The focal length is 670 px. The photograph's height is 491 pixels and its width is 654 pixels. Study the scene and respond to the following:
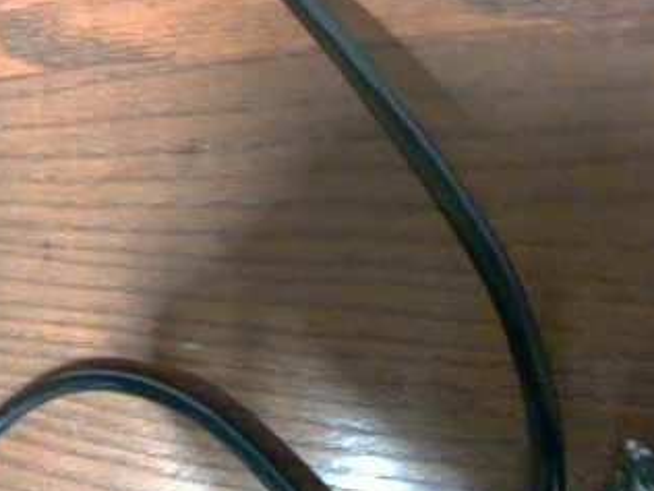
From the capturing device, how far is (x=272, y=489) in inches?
4.47

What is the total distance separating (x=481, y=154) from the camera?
0.346 feet

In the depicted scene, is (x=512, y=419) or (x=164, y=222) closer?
(x=512, y=419)

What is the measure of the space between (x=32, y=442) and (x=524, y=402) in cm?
9.7

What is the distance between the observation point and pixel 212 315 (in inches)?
4.71

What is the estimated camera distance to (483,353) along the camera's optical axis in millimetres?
104

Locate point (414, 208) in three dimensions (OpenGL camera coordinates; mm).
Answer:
(14, 6, -109)

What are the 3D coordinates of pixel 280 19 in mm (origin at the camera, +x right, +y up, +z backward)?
(-8, 38, -117)

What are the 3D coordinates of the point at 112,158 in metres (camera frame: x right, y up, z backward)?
(-0.041, 0.017, -0.128)

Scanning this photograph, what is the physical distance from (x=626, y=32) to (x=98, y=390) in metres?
0.11

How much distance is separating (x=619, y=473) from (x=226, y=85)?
88 mm

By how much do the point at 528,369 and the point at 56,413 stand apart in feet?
0.30

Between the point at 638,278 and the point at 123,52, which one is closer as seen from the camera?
the point at 638,278

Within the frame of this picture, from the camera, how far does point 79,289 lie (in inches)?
5.10

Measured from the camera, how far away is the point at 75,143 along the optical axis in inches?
5.14

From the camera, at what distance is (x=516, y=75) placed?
4.11 inches

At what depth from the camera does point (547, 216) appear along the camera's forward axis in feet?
0.34

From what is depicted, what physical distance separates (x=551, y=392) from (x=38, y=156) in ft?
0.35

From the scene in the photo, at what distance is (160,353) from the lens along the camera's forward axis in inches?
4.85

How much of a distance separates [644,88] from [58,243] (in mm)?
105
